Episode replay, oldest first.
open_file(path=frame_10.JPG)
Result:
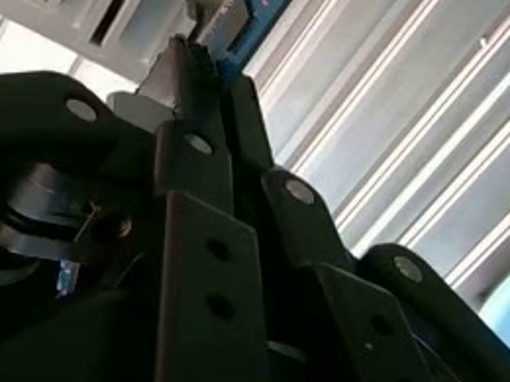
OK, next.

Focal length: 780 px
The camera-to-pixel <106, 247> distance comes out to 11 centimeters.
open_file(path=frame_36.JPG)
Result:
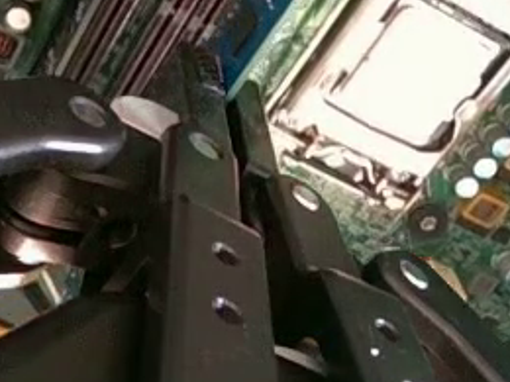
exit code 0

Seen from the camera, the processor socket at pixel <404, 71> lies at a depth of 20 centimeters.
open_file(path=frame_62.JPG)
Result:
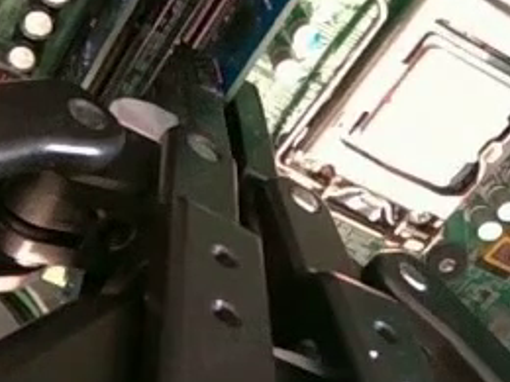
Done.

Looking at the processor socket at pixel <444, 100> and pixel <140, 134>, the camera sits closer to pixel <140, 134>.
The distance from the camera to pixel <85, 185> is 11 centimeters.
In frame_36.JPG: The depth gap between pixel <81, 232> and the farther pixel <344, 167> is 10 centimeters.
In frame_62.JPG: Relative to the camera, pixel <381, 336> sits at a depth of 10 centimeters.
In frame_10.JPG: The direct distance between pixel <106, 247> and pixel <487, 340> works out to 6 centimeters.
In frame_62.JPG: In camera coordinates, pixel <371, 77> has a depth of 19 centimeters.
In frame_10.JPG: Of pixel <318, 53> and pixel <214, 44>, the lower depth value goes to pixel <214, 44>.
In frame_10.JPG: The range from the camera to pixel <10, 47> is 35 centimeters.
